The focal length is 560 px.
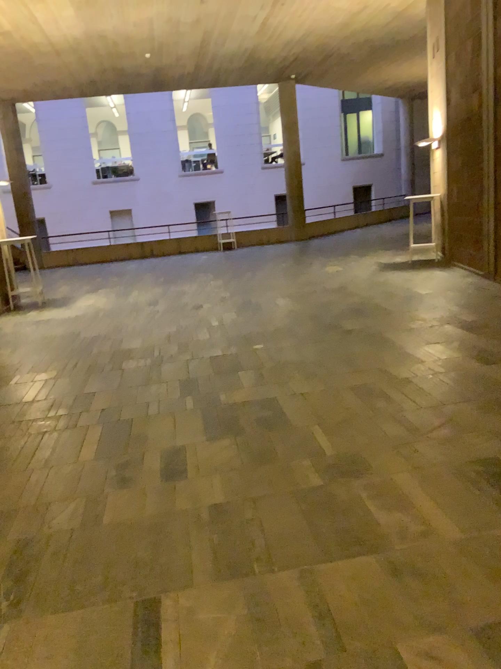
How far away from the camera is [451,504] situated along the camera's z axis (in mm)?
2553

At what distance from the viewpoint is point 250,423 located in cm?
373

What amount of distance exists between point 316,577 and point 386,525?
46 cm

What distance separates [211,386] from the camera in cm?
450

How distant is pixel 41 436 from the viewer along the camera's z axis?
12.6ft

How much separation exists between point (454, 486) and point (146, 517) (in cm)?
151

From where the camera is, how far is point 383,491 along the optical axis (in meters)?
2.72

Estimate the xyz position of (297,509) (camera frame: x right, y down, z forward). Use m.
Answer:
(0.23, 0.87, 2.65)

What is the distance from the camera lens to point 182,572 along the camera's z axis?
7.46 ft

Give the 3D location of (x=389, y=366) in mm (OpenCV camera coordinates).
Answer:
(1131, 313, 4504)

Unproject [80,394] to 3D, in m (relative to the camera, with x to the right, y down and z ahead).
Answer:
(-1.41, 0.56, 4.63)

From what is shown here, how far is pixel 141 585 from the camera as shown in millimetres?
2215

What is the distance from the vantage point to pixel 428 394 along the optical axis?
12.7 ft

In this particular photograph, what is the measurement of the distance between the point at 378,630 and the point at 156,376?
10.9ft

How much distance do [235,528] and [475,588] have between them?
40.7 inches

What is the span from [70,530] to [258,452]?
1.14 m

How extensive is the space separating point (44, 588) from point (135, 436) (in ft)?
4.81

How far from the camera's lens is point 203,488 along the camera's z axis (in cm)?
293
